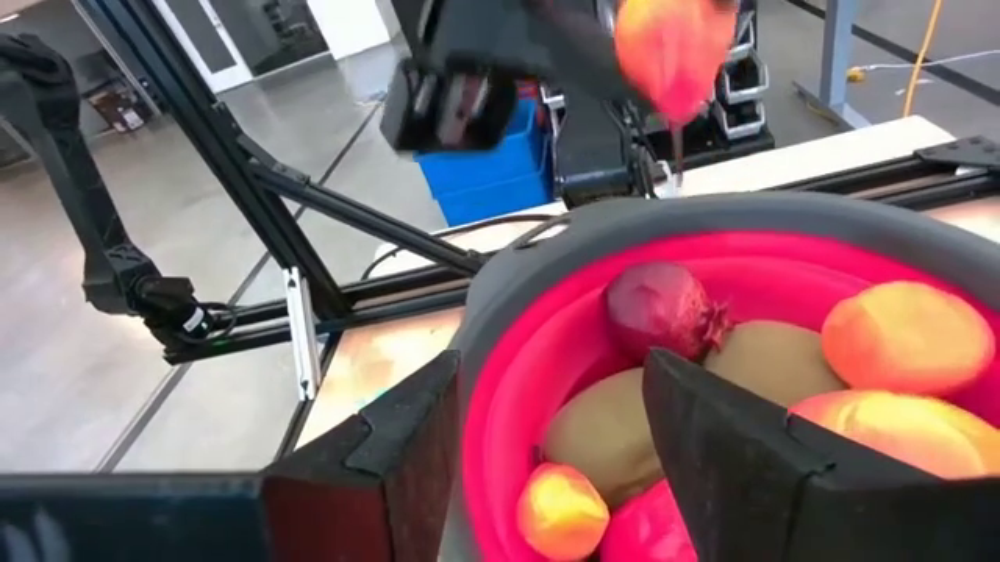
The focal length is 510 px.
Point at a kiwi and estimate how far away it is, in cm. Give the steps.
Position in the image: (599, 437)
Opposite edges: (587, 388), (612, 507)
Size in pixels = sqrt((612 - 587)^2 + (507 - 388)^2) = 122 px
Physical size ≈ 4.5 cm
Distance = focal length * physical size / size in pixels = 510 * 4.5 / 122 = 18.8 cm
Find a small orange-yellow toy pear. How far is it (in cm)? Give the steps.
Position in the image: (672, 32)
Opposite edges: (619, 62), (722, 62)
Size in pixels = 722 - 619 = 103 px
Physical size ≈ 2.5 cm
Distance = focal length * physical size / size in pixels = 510 * 2.5 / 103 = 12.4 cm
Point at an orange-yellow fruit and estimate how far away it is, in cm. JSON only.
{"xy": [908, 336], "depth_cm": 14.9}
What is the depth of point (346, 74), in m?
5.143
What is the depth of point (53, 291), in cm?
358.2
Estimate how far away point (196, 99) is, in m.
0.465
